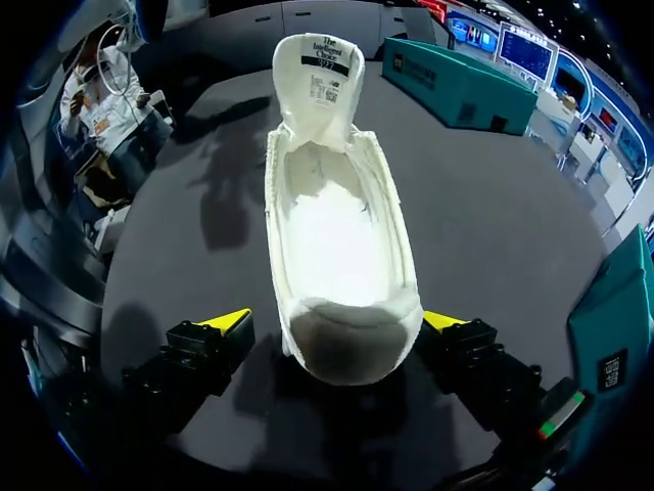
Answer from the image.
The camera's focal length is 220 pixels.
> Please report the distance between the lens and pixel (321, 52). Measure in cm.
10.7
> depth from camera for the tongue at (318, 63)
Measure in cm.
11.5
> Camera-to-pixel (431, 339) range in cm?
7.9
> Let me know the depth of pixel (348, 91). Measure in cm.
12.4
> What's the depth of pixel (299, 409) in this frame in cm?
12.8
> Estimate how far from the lens pixel (304, 86) is. Measure in cm.
12.9
> What's farther from the viewpoint: pixel (174, 139) or pixel (244, 410)?
pixel (174, 139)
